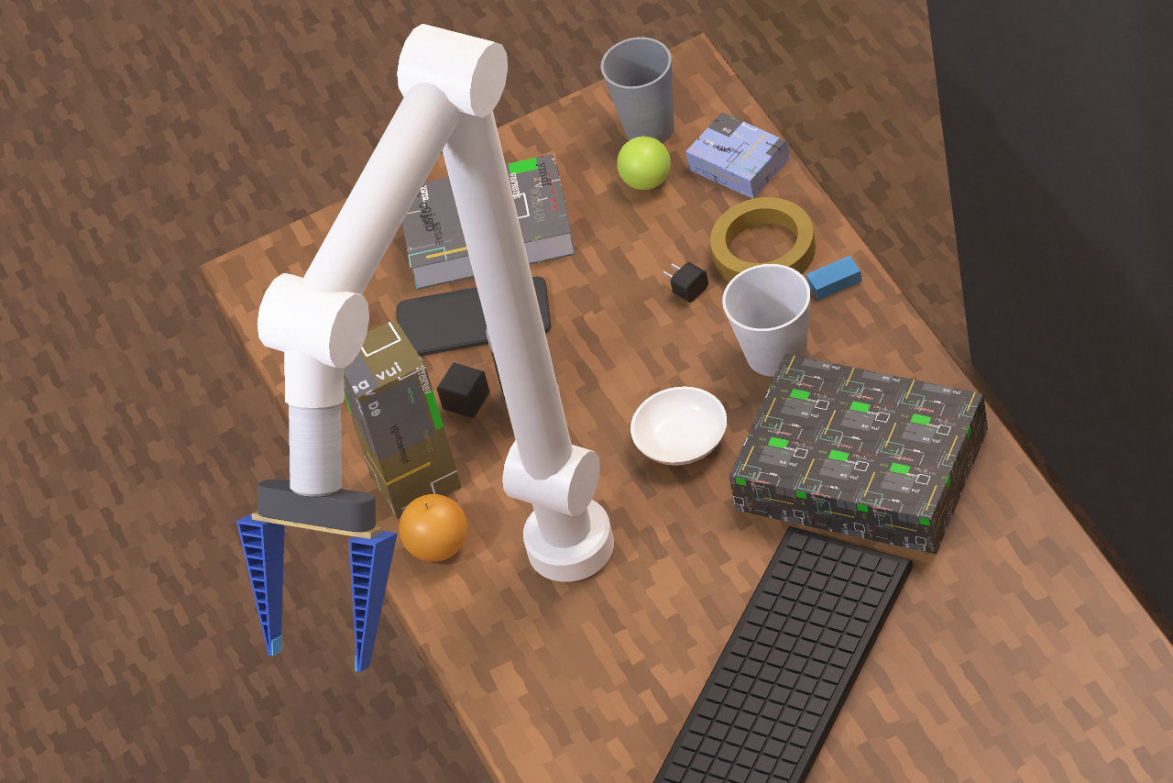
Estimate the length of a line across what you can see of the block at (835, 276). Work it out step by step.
Actual span ≈ 5.2 cm
Opposite edges: (810, 287), (857, 267)
Apparent span = √((857 − 810)² + (287 − 267)²) = 51 px
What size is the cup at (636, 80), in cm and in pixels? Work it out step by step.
Actual span ≈ 10.4 cm
Opposite edges: (635, 38), (639, 136)
Apparent span = √((639 − 635)² + (136 − 38)²) = 98 px
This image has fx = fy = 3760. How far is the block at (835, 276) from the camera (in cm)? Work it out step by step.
Distance from the camera = focal length × actual span ÷ apparent span = 3760 × 5.2 ÷ 51 = 383.4 cm
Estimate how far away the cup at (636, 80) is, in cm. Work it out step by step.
Distance from the camera = focal length × actual span ÷ apparent span = 3760 × 10.4 ÷ 98 = 399.0 cm
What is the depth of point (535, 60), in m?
5.23
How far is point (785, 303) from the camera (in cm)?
380.7
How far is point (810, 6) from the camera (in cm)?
521.4
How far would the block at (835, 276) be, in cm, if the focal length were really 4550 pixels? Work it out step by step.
Distance from the camera = focal length × actual span ÷ apparent span = 4550 × 5.2 ÷ 51 = 463.9 cm
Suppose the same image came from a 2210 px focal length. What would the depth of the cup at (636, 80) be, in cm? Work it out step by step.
Distance from the camera = focal length × actual span ÷ apparent span = 2210 × 10.4 ÷ 98 = 234.5 cm
